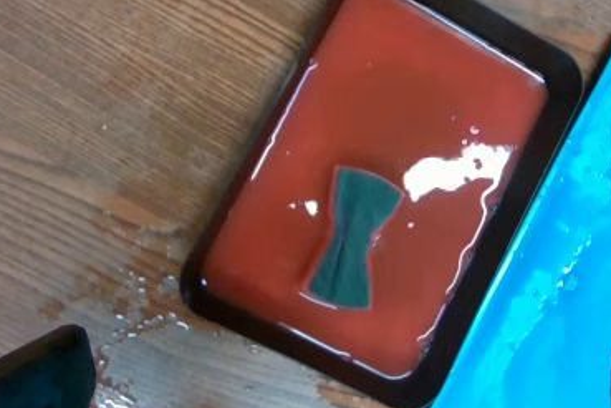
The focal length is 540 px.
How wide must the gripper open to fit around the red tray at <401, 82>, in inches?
In reality, the red tray at <401, 82> is 7.8 inches wide.
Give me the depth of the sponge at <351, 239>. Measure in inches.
The estimated depth of the sponge at <351, 239> from the camera is 15.2 inches.
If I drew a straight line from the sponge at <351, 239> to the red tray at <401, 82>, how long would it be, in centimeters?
Straight-line distance, the sponge at <351, 239> to the red tray at <401, 82>: 12.0 centimeters.
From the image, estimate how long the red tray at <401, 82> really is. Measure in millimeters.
The maximum extent of the red tray at <401, 82> is roughly 293 millimeters.
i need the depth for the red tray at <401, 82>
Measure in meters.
From the viewpoint of this photo, the red tray at <401, 82> is 0.397 meters away.
